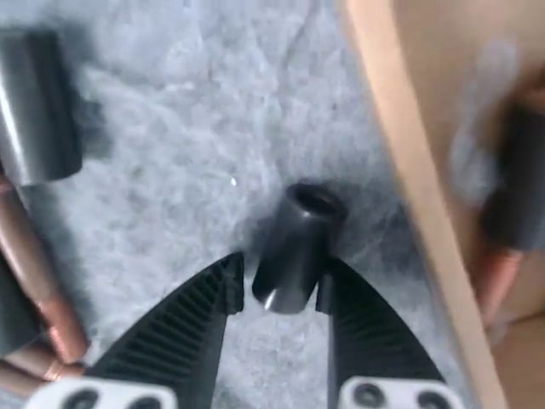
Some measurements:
The distance from the surface at column 68, row 395 to the surface at column 27, row 394 is 10.1 centimetres.
The surface at column 101, row 325 lies at a distance from the surface at column 328, row 182 of about 9.7 centimetres.
Looking at the surface at column 216, row 350 and the surface at column 101, row 325, the camera sits closer to the surface at column 216, row 350.
From the camera's viewpoint, the farther of the surface at column 27, row 394 and the surface at column 328, row 182 is the surface at column 27, row 394.
The distance from the camera to the surface at column 215, row 70 is 10.5 centimetres.
Measured point to point, the surface at column 483, row 164 and the surface at column 215, row 70 are 8.1 centimetres apart.
Of the two, the surface at column 483, row 164 and the surface at column 68, row 395, the farther is the surface at column 483, row 164.
